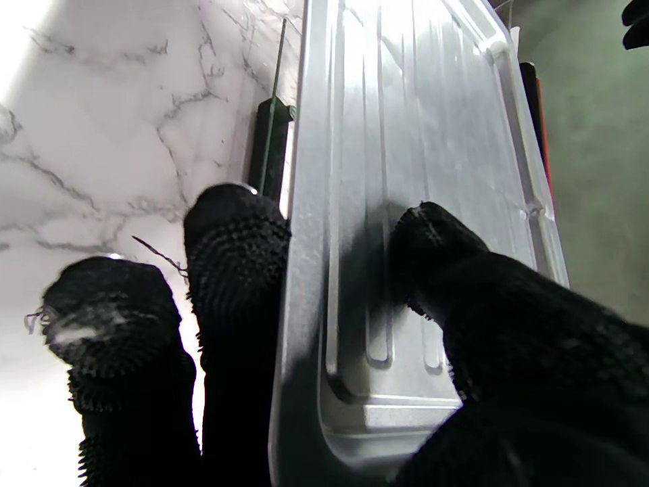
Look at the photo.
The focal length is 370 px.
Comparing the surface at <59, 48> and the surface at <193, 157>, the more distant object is the surface at <193, 157>.
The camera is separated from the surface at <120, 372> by 6.6 cm.
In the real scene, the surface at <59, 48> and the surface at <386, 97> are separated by 15.8 cm, point to point.
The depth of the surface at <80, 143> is 18.4 cm.
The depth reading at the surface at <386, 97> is 14.2 cm.
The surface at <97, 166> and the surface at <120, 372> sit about 15.8 cm from each other.
